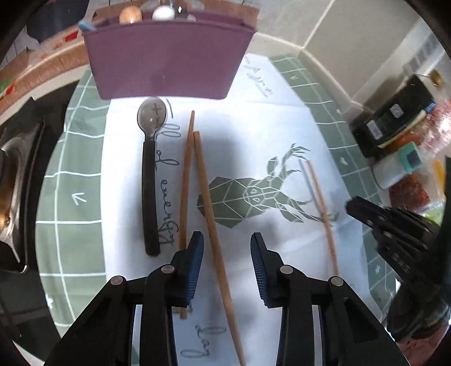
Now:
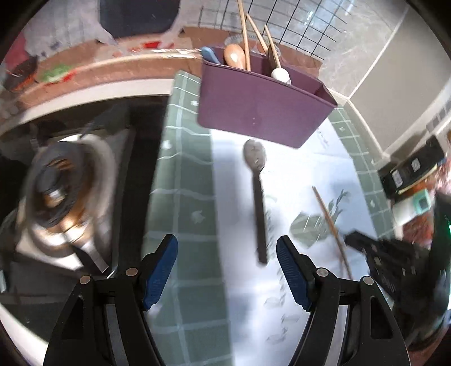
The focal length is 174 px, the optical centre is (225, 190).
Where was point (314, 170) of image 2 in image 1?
[246, 121]
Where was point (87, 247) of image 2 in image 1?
[11, 242]
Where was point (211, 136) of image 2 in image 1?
[109, 107]
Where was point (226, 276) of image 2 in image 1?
[110, 270]
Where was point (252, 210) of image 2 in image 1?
[140, 181]
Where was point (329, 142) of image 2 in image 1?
[274, 90]
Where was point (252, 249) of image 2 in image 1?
[139, 231]
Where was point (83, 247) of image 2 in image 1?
[9, 243]
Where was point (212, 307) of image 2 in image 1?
hidden
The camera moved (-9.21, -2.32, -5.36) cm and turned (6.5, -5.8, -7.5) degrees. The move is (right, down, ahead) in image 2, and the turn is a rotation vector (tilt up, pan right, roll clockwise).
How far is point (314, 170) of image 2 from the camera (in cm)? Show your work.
In image 1: (246, 121)
Lens distortion: too large to triangulate
Estimated depth ≈ 25.9 cm
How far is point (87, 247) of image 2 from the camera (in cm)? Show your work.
In image 1: (11, 242)
Lens distortion: too large to triangulate
Estimated depth ≈ 13.4 cm
